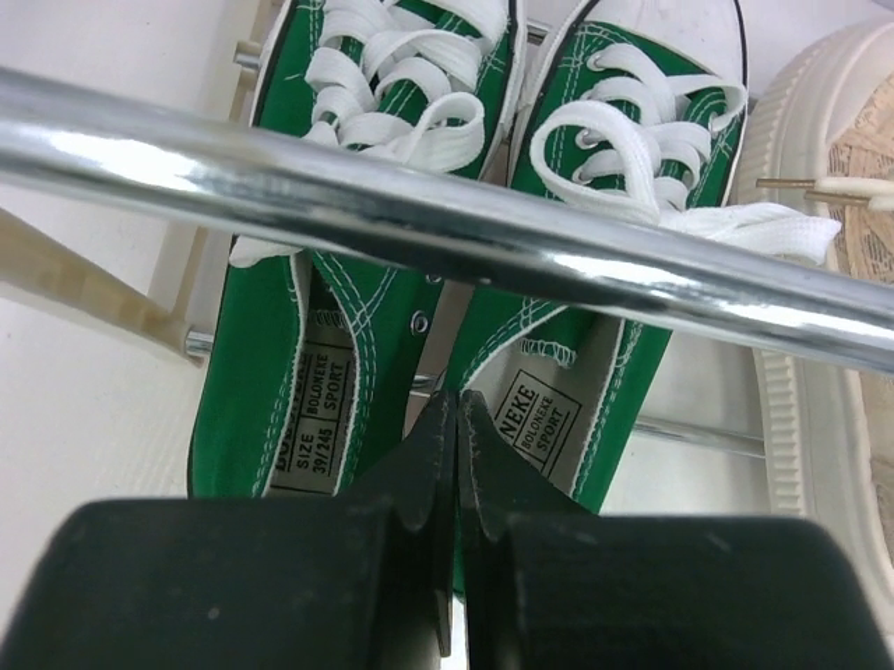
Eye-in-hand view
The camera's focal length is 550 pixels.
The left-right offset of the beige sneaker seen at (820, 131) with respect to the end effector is 138 millimetres to the right.
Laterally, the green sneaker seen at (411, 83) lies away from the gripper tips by 14 millimetres to the left.
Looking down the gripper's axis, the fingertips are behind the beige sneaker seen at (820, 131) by 112 millimetres.
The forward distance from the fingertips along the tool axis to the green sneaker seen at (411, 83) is 73 millimetres.
